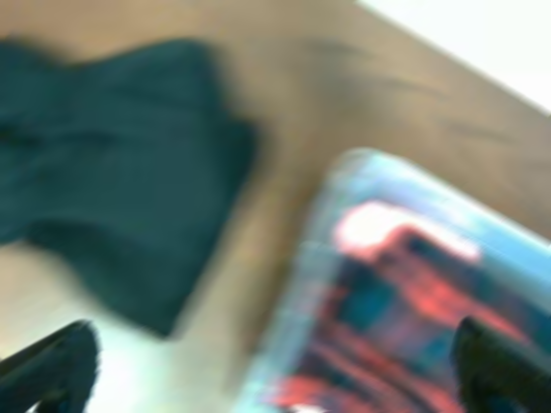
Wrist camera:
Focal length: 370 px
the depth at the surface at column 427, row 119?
45.6 centimeters
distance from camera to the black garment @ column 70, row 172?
30.7 centimeters
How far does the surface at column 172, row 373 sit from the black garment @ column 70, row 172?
20.7 centimeters
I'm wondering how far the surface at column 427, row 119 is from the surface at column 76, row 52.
40.1 centimeters
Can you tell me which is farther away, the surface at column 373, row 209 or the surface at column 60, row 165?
the surface at column 373, row 209
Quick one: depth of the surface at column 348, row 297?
35.1 centimeters
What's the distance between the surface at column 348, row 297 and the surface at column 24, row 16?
42.6 centimeters
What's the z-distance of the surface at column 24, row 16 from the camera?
36.8 centimeters
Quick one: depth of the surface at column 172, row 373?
35.4 centimeters
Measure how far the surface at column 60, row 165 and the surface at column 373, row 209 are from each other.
28.6 centimeters
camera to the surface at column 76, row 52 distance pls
37.5 centimeters
